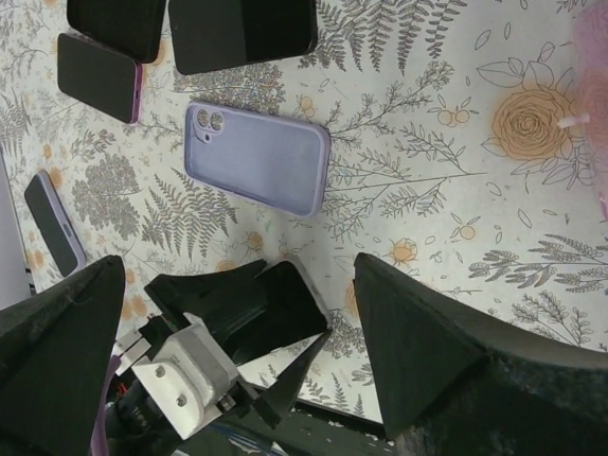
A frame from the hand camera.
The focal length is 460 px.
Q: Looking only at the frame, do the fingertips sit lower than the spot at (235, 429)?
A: No.
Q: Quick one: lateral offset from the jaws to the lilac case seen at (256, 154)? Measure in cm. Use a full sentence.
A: The sideways correction needed to align the end effector with the lilac case seen at (256, 154) is 1.5 cm to the right.
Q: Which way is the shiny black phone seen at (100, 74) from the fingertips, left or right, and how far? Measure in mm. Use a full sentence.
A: Seen from the wrist camera, the shiny black phone seen at (100, 74) is offset from the fingertips by 156 mm to the left.
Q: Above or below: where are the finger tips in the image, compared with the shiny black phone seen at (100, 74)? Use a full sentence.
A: The finger tips appear below the shiny black phone seen at (100, 74) in the image.
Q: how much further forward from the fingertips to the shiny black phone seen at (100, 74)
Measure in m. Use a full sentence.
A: Along the tool axis, the shiny black phone seen at (100, 74) sits beyond the tool tip by 0.356 m.
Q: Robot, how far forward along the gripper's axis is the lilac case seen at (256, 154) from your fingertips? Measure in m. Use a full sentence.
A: The approach-axis offset between the TCP and the lilac case seen at (256, 154) is 0.209 m.
